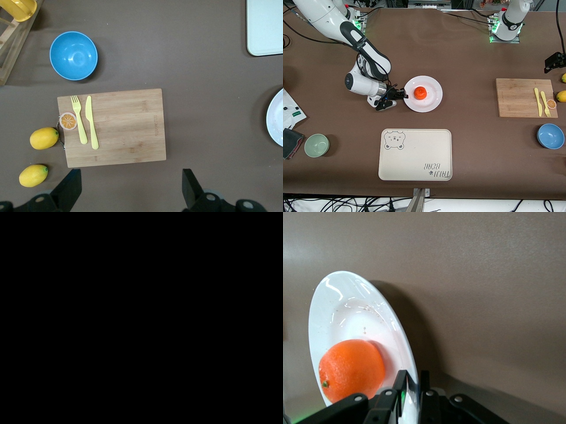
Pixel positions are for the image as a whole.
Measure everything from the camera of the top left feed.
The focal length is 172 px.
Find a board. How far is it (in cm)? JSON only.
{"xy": [115, 128], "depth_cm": 55.2}
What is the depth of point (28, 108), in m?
0.55
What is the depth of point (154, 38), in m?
0.53
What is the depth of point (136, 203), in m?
0.60
